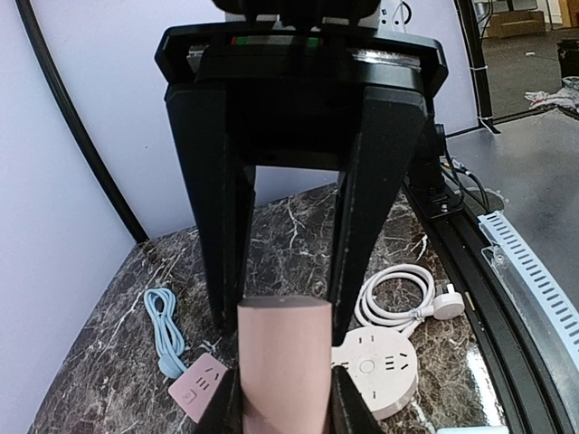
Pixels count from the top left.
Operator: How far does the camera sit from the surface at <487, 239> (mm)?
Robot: 371mm
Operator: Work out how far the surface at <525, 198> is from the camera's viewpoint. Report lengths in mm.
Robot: 398mm
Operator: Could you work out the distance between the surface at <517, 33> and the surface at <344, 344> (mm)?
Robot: 4565mm
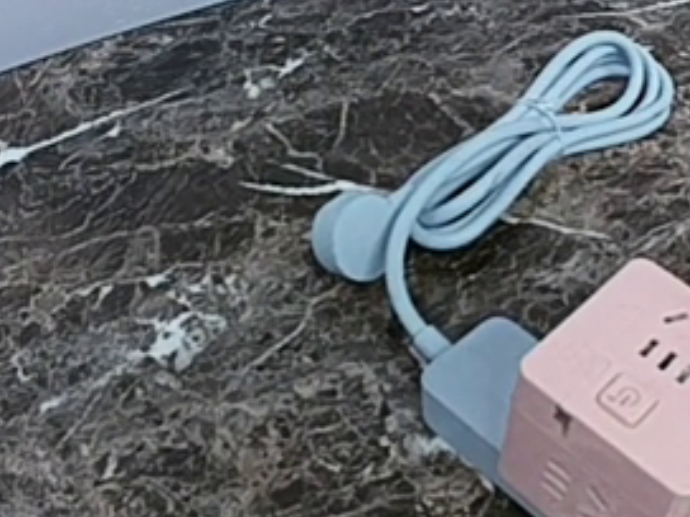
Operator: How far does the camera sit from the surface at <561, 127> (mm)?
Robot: 395mm
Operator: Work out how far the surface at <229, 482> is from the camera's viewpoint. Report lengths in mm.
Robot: 302mm
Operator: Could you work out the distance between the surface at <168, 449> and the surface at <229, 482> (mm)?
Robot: 27mm
